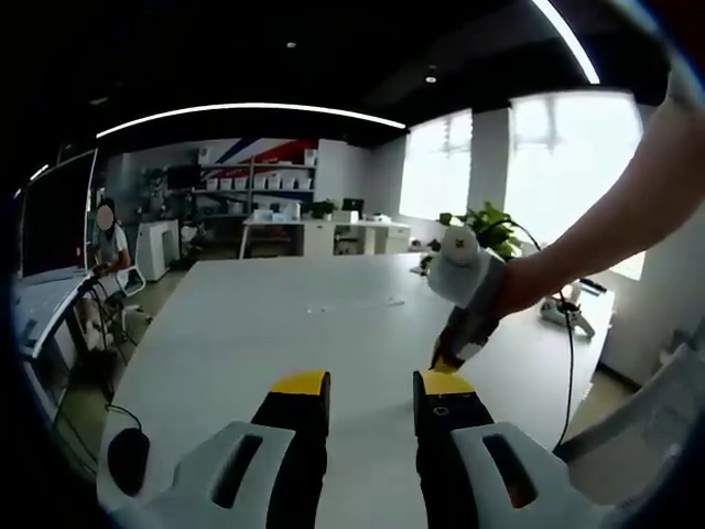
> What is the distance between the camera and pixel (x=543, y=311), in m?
About 0.659m.
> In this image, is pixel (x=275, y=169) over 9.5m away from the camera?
No.
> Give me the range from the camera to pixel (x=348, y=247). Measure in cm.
About 420.6cm.
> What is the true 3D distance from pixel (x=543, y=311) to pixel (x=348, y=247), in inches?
About 146.7in.
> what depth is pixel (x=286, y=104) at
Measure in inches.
About 130.7in.
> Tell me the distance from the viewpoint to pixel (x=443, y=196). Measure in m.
About 3.668m.
